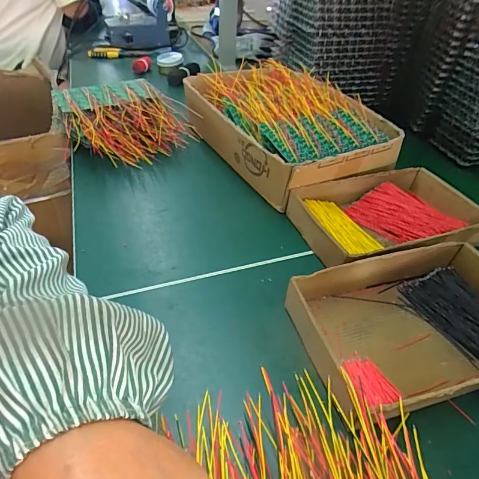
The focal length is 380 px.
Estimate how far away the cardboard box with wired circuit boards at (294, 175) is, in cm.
65.6
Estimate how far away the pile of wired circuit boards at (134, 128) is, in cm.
68.1
